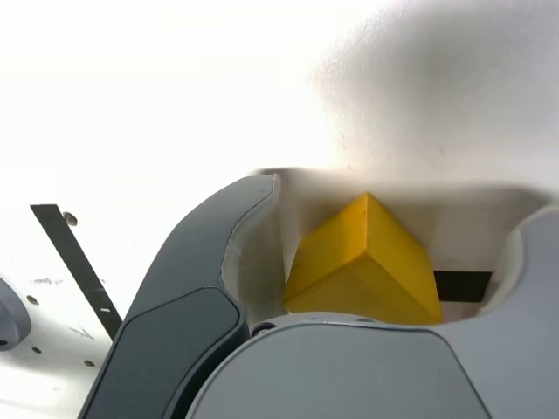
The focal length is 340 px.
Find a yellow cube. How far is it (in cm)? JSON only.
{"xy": [362, 266], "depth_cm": 11.0}
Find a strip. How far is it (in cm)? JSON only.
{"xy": [49, 216], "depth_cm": 19.1}
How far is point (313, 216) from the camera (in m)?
0.150
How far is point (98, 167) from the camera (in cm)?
16.5
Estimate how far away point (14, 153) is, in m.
0.173
